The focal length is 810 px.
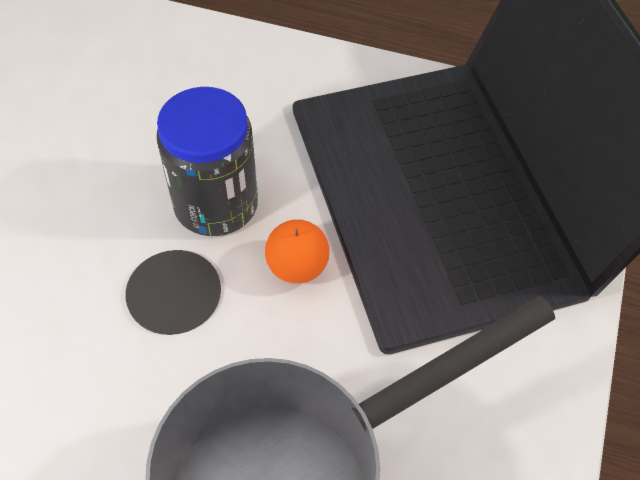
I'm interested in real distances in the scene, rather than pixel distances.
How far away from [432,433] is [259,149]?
13.84 inches

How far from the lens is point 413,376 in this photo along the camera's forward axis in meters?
0.622

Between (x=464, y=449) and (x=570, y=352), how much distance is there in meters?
0.140

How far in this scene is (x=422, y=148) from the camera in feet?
2.811

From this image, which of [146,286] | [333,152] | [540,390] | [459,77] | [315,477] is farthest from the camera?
[459,77]

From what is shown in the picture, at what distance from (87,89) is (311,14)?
1.255m

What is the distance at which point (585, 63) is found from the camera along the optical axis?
2.450 feet

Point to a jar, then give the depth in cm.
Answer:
(208, 160), 70.8 cm

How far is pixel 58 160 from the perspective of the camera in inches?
33.82

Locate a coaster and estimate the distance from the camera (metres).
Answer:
(173, 292), 0.771 metres

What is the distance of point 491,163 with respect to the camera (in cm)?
84.7

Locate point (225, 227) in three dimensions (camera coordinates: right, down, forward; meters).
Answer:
(-0.092, -0.012, 0.794)

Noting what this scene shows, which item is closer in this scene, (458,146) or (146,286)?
(146,286)

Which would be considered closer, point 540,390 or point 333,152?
point 540,390

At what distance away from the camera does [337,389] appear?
2.061 feet

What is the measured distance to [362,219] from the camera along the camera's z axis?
31.83 inches

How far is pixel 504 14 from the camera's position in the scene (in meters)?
0.852

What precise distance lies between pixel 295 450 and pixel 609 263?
0.328m

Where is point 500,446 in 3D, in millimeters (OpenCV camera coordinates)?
(155, 177, 698)
